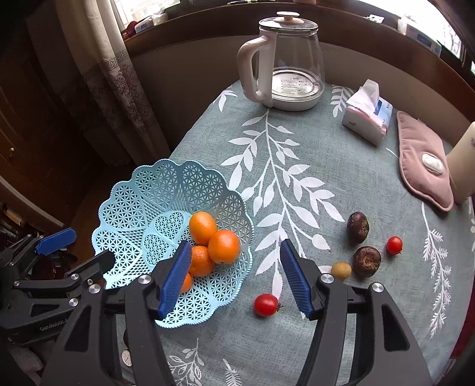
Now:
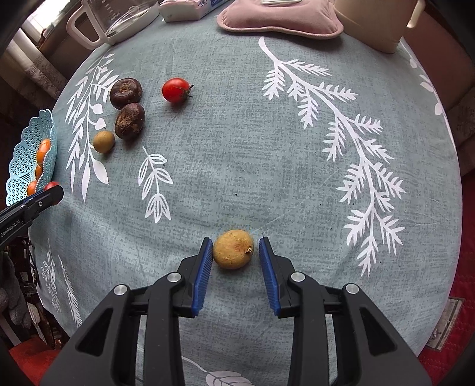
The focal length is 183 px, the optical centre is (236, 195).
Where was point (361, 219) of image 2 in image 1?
[436, 316]
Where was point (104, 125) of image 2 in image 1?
[327, 247]
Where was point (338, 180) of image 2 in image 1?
[434, 301]
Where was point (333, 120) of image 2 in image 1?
[439, 272]
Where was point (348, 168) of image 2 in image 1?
[438, 295]
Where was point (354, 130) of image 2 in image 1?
[443, 275]
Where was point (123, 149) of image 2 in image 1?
[354, 280]
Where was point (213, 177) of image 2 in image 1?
[402, 304]
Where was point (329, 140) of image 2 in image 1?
[436, 283]
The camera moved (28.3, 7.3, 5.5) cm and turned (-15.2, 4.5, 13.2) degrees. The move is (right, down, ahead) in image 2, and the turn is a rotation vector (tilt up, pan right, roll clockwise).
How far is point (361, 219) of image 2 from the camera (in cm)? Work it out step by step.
Same point in image 1: (436, 316)
Lens distortion: too large to triangulate
Estimated depth ≈ 11.8 cm
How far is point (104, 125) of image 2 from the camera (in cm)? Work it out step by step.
Same point in image 1: (327, 247)
Lens distortion: too large to triangulate
Estimated depth ≈ 18.0 cm
